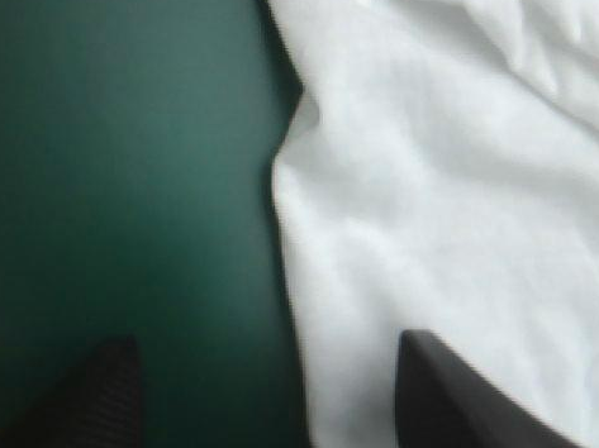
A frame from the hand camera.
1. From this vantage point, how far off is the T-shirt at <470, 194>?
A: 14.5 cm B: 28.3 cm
A: 14.5 cm
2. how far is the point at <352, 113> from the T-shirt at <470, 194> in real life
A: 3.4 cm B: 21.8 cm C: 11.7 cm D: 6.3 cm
A: 3.4 cm
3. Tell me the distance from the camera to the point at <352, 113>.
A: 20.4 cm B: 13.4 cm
B: 13.4 cm
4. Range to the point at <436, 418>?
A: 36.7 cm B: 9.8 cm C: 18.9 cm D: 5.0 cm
B: 9.8 cm
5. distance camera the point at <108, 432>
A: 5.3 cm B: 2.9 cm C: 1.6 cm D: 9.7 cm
D: 9.7 cm
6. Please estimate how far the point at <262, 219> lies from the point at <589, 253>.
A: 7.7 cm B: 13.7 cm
A: 7.7 cm
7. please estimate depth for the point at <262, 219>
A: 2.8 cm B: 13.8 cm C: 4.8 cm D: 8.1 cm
B: 13.8 cm
